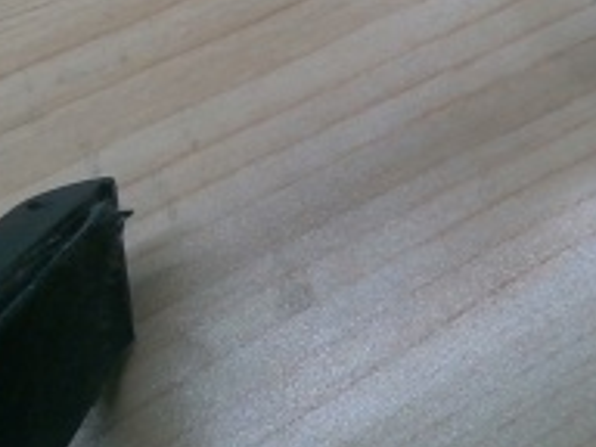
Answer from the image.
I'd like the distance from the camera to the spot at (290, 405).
94 mm
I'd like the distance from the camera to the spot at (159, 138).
112 mm
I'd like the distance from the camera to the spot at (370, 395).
93 mm
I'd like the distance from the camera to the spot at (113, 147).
112 mm
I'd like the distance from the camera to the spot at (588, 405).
90 mm
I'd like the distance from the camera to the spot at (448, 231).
101 mm
